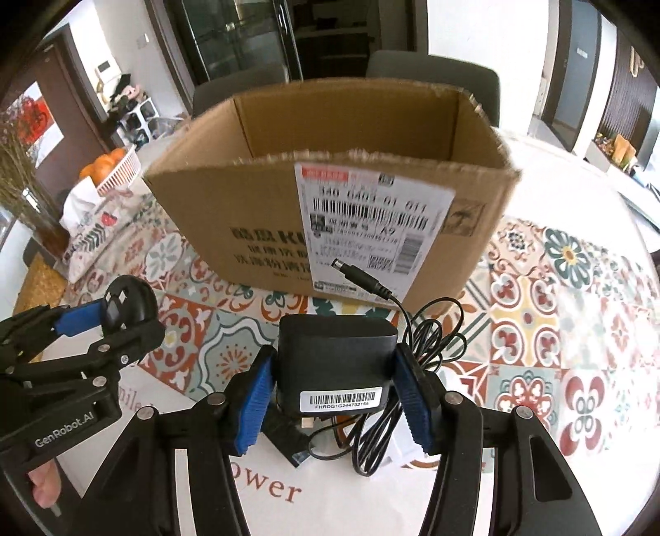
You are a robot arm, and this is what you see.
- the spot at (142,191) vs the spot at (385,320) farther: the spot at (142,191)
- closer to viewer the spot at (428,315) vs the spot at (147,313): the spot at (147,313)
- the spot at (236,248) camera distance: 18.9 centimeters
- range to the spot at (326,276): 19.5 centimeters
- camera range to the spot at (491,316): 20.9 centimeters
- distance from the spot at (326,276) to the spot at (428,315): 9.8 centimeters
